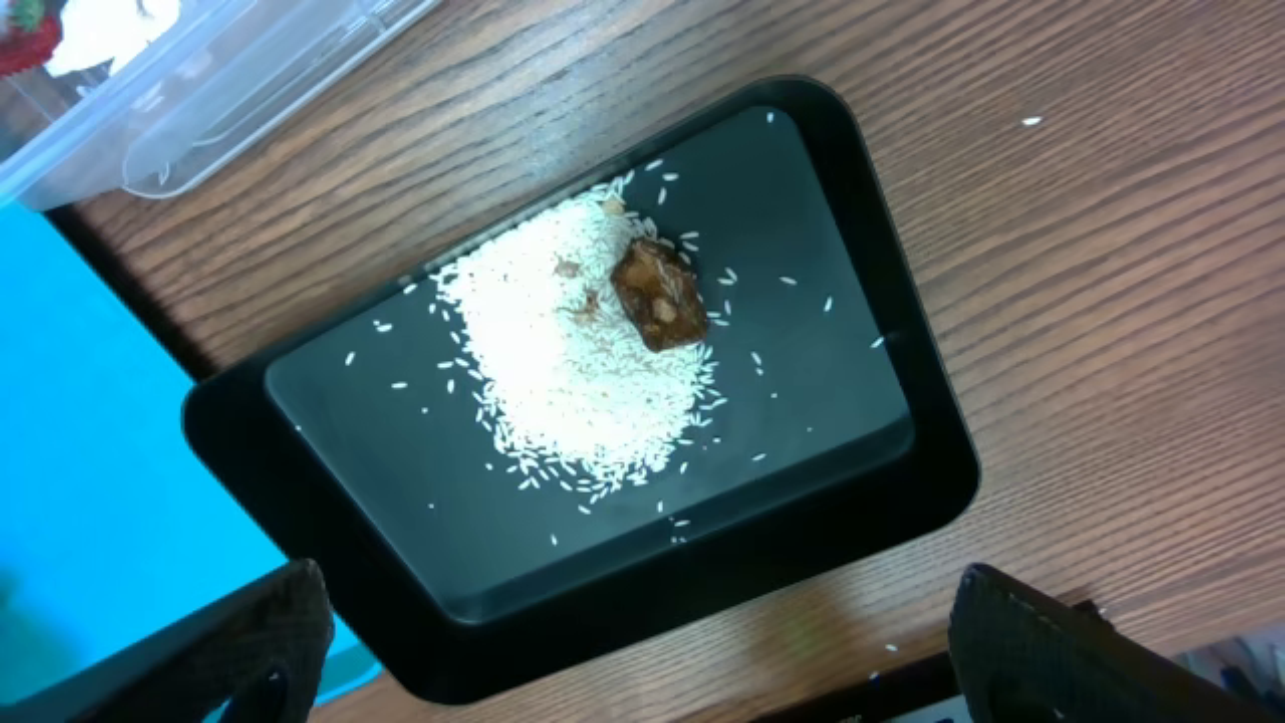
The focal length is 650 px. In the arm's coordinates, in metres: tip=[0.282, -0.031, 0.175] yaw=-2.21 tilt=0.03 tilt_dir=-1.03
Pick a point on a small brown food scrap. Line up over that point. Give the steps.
Small brown food scrap: at (653, 280)
Going straight down, the gripper lands at: (635, 283)
Offset right in the picture ≈ 0.007 m
Offset up in the picture ≈ 0.001 m
Picture right, in the arm's axes = (cos(yaw), sin(yaw)) = (cos(-2.21), sin(-2.21)) = (-0.597, -0.803)
Picture up, in the arm's axes = (-sin(yaw), cos(yaw)) = (0.803, -0.597)
Move = offset right × picture right + offset up × picture up = 0.007 × (-0.597, -0.803) + 0.001 × (0.803, -0.597) = (-0.003, -0.006) m
Target = tip + move = (0.282, -0.031) + (-0.003, -0.006) = (0.279, -0.037) m
Length of the move = √((-0.003)² + (-0.006)²) = 0.007 m
Lined up to begin with (within 0.02 m)? 0.007 < 0.02, so yes
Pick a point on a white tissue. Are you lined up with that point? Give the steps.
White tissue: at (101, 39)
Going straight down, the gripper lands at: (635, 283)
Offset right in the picture ≈ -0.178 m
Offset up in the picture ≈ 0.083 m
Picture right, in the arm's axes = (cos(yaw), sin(yaw)) = (cos(-2.21), sin(-2.21)) = (-0.597, -0.803)
Picture up, in the arm's axes = (-sin(yaw), cos(yaw)) = (0.803, -0.597)
Move = offset right × picture right + offset up × picture up = -0.178 × (-0.597, -0.803) + 0.083 × (0.803, -0.597) = (0.173, 0.093) m
Target = tip + move = (0.282, -0.031) + (0.173, 0.093) = (0.455, 0.062) m
Length of the move = √(0.173² + 0.093²) = 0.196 m
Lined up (within 0.02 m)? 0.196 ≥ 0.02, so no
